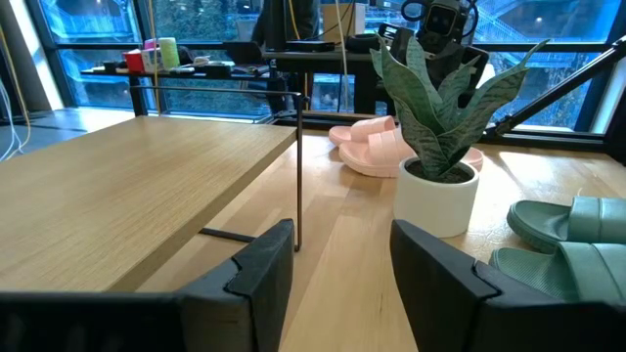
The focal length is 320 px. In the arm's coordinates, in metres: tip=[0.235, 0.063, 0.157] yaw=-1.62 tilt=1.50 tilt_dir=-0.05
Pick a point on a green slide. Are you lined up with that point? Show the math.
Green slide: at (549, 224)
Where the gripper would land if it went straight down: (341, 318)
Error right in the image: about 0.262 m
Error up in the image: about 0.222 m
Image right, in the arm's axes = (cos(yaw), sin(yaw)) = (cos(-1.62), sin(-1.62)) = (-0.049, -0.999)
Image up, in the arm's axes = (-sin(yaw), cos(yaw)) = (0.999, -0.049)
Move = error right * image right + error up * image up = 0.262 * (-0.049, -0.999) + 0.222 * (0.999, -0.049) = (0.209, -0.273) m
New position = tip + move = (0.235, 0.063) + (0.209, -0.273) = (0.444, -0.210) m
Distance to move = sqrt(0.209^2 + (-0.273)^2) = 0.344 m
Lined up (within 0.02 m)? 0.344 >= 0.02, so no
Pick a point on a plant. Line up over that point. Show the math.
Plant: at (442, 127)
Where the gripper would land if it went straight down: (341, 318)
Error right in the image: about 0.126 m
Error up in the image: about 0.243 m
Image right, in the arm's axes = (cos(yaw), sin(yaw)) = (cos(-1.62), sin(-1.62)) = (-0.049, -0.999)
Image up, in the arm's axes = (-sin(yaw), cos(yaw)) = (0.999, -0.049)
Move = error right * image right + error up * image up = 0.126 * (-0.049, -0.999) + 0.243 * (0.999, -0.049) = (0.237, -0.138) m
New position = tip + move = (0.235, 0.063) + (0.237, -0.138) = (0.472, -0.075) m
Distance to move = sqrt(0.237^2 + (-0.138)^2) = 0.274 m
Already lined up (within 0.02 m)? 0.274 >= 0.02, so no
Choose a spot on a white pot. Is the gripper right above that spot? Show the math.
White pot: at (433, 204)
Where the gripper would land if it went straight down: (341, 318)
Error right in the image: about 0.132 m
Error up in the image: about 0.245 m
Image right, in the arm's axes = (cos(yaw), sin(yaw)) = (cos(-1.62), sin(-1.62)) = (-0.049, -0.999)
Image up, in the arm's axes = (-sin(yaw), cos(yaw)) = (0.999, -0.049)
Move = error right * image right + error up * image up = 0.132 * (-0.049, -0.999) + 0.245 * (0.999, -0.049) = (0.238, -0.144) m
New position = tip + move = (0.235, 0.063) + (0.238, -0.144) = (0.473, -0.081) m
Distance to move = sqrt(0.238^2 + (-0.144)^2) = 0.278 m
Lined up (within 0.02 m)? 0.278 >= 0.02, so no
